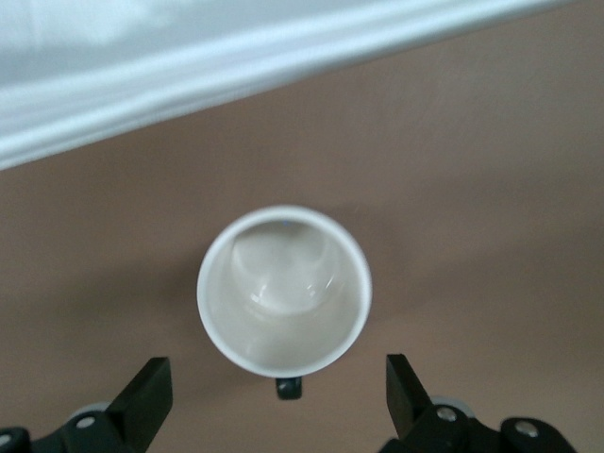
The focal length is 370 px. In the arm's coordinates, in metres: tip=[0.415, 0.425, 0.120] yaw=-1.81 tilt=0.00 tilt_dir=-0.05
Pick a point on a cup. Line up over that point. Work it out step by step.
Cup: pixel (284, 283)
Spot straight below the gripper: (288, 291)
Gap right in the image ≈ -0.002 m
Gap up in the image ≈ 0.006 m
Image right, in the arm's axes = (cos(yaw), sin(yaw)) = (cos(-1.81), sin(-1.81)) = (-0.237, -0.972)
Image up, in the arm's axes = (-sin(yaw), cos(yaw)) = (0.972, -0.237)
Move = gap right × image right + gap up × image up = -0.002 × (-0.237, -0.972) + 0.006 × (0.972, -0.237) = (0.006, 0.001) m
New position = tip + move = (0.415, 0.425) + (0.006, 0.001) = (0.421, 0.426) m
Distance to move = √(0.006² + 0.001²) = 0.006 m
Lined up already (within 0.02 m)? 0.006 < 0.02, so yes
